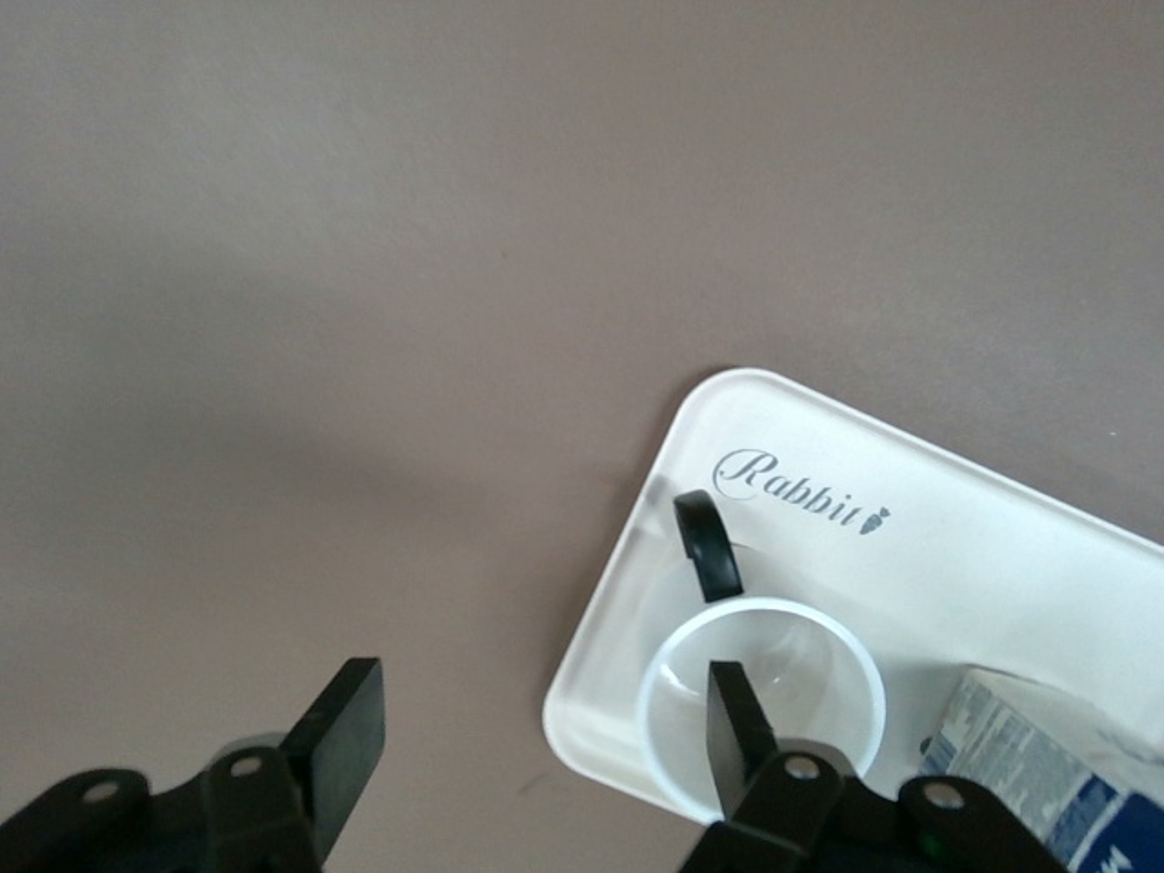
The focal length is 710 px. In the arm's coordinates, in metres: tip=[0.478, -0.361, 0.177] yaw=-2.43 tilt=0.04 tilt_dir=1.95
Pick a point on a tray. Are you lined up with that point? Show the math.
Tray: at (952, 564)
Going straight down, the gripper lands at: (572, 522)
Error right in the image ~ 0.185 m
Error up in the image ~ -0.022 m
Image right, in the arm's axes = (cos(yaw), sin(yaw)) = (cos(-2.43), sin(-2.43)) = (-0.757, -0.653)
Image up, in the arm's axes = (-sin(yaw), cos(yaw)) = (0.653, -0.757)
Move = error right * image right + error up * image up = 0.185 * (-0.757, -0.653) + (-0.022) * (0.653, -0.757) = (-0.154, -0.104) m
Target = tip + move = (0.478, -0.361) + (-0.154, -0.104) = (0.324, -0.465) m
Length of the move = sqrt((-0.154)**2 + (-0.104)**2) = 0.186 m
Lined up (within 0.02 m)? 0.186 >= 0.02, so no
